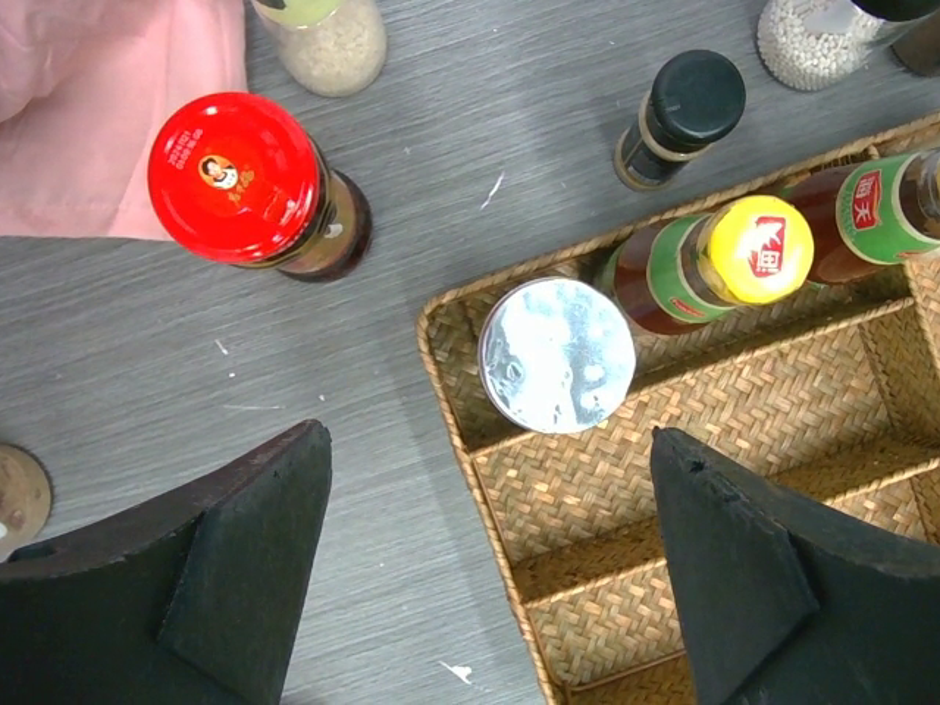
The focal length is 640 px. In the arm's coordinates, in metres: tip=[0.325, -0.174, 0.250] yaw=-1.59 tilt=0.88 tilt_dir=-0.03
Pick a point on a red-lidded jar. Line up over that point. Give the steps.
Red-lidded jar: pixel (254, 204)
Spot straight below the gripper: (488, 407)
Gap right in the image: about -0.090 m
Gap up in the image: about 0.077 m
Image right, in the arm's axes = (cos(yaw), sin(yaw)) = (cos(-1.59), sin(-1.59)) = (-0.019, -1.000)
Image up, in the arm's axes = (-sin(yaw), cos(yaw)) = (1.000, -0.019)
Move = gap right * image right + gap up * image up = -0.090 * (-0.019, -1.000) + 0.077 * (1.000, -0.019) = (0.079, 0.089) m
New position = tip + move = (0.325, -0.174) + (0.079, 0.089) = (0.404, -0.085) m
Length of the move = sqrt(0.079^2 + 0.089^2) = 0.119 m
Lined up to begin with (within 0.02 m)? 0.119 >= 0.02, so no
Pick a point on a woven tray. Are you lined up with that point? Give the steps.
Woven tray: pixel (912, 389)
Spot straight below the gripper: (488, 407)
Gap right in the image: about 0.240 m
Gap up in the image: about 0.001 m
Image right, in the arm's axes = (cos(yaw), sin(yaw)) = (cos(-1.59), sin(-1.59)) = (-0.019, -1.000)
Image up, in the arm's axes = (-sin(yaw), cos(yaw)) = (1.000, -0.019)
Move = gap right * image right + gap up * image up = 0.240 * (-0.019, -1.000) + 0.001 * (1.000, -0.019) = (-0.004, -0.240) m
New position = tip + move = (0.325, -0.174) + (-0.004, -0.240) = (0.321, -0.414) m
Length of the move = sqrt((-0.004)^2 + (-0.240)^2) = 0.240 m
Lined up (within 0.02 m)? 0.240 >= 0.02, so no
